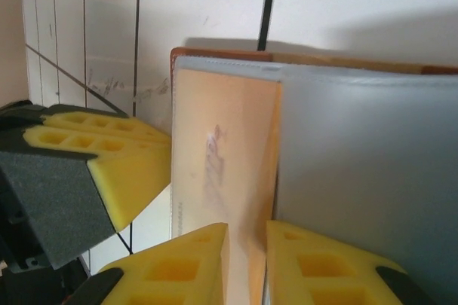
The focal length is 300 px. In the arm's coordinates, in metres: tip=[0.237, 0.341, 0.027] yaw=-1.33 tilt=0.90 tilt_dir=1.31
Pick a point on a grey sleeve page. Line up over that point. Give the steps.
Grey sleeve page: pixel (377, 184)
Spot straight below the gripper: (251, 235)
Offset right in the image ≈ 0.039 m
Offset up in the image ≈ 0.023 m
Image right, in the arm's axes = (cos(yaw), sin(yaw)) = (cos(-1.33), sin(-1.33)) = (0.238, -0.971)
Image up, in the arm's axes = (-sin(yaw), cos(yaw)) = (0.971, 0.238)
Move = offset right × image right + offset up × image up = 0.039 × (0.238, -0.971) + 0.023 × (0.971, 0.238) = (0.032, -0.032) m
New position = tip + move = (0.237, 0.341) + (0.032, -0.032) = (0.269, 0.309) m
Length of the move = √(0.032² + (-0.032)²) = 0.045 m
Lined up before the move (within 0.02 m)? 0.045 ≥ 0.02, so no
